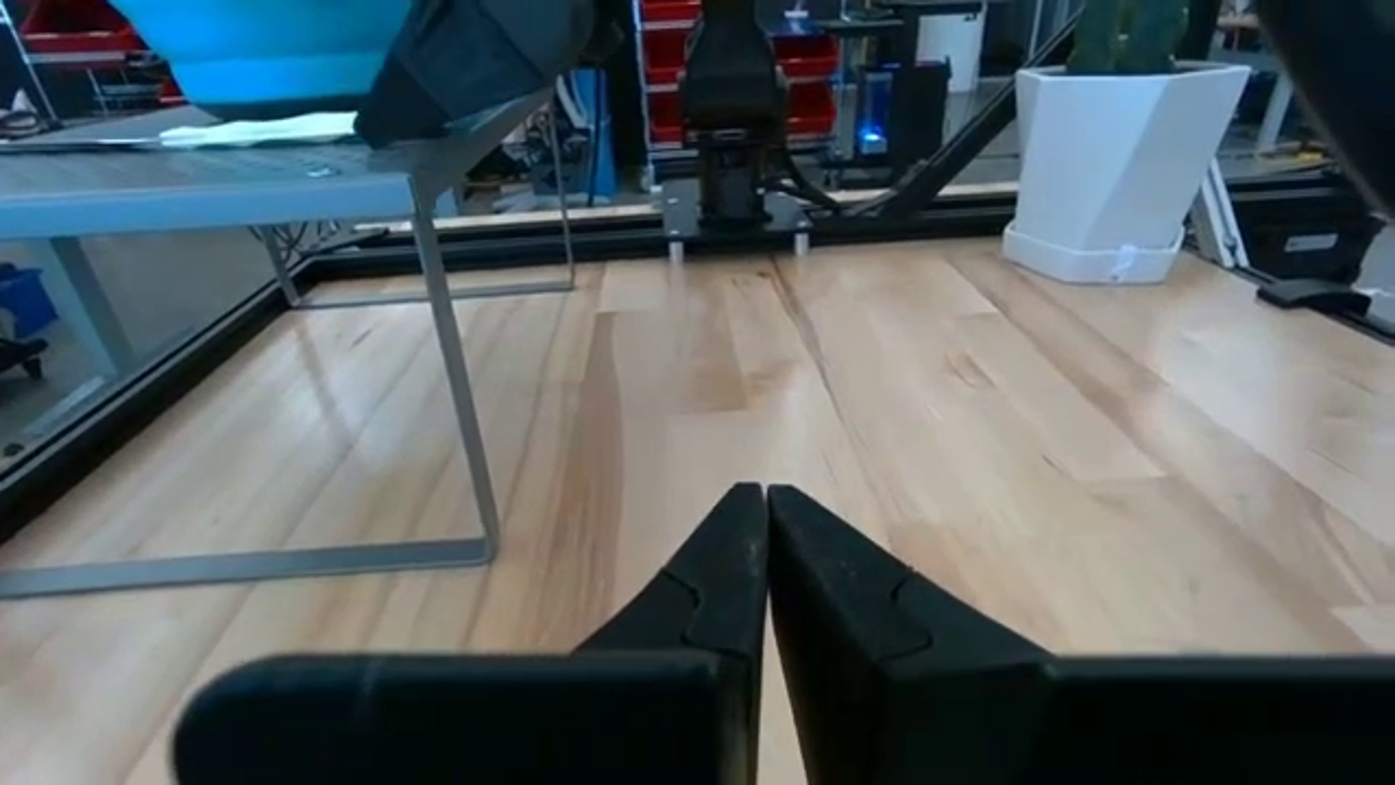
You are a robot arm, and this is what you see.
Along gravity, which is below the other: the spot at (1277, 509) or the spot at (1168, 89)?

spot at (1277, 509)

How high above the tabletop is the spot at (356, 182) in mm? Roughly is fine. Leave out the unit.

150

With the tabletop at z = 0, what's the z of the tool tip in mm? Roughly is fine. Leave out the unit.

122

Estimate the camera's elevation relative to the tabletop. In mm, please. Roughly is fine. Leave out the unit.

193

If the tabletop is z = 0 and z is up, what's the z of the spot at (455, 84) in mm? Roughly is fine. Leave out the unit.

172

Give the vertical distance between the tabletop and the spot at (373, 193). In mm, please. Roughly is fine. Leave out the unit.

146

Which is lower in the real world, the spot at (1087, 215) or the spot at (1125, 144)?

spot at (1087, 215)

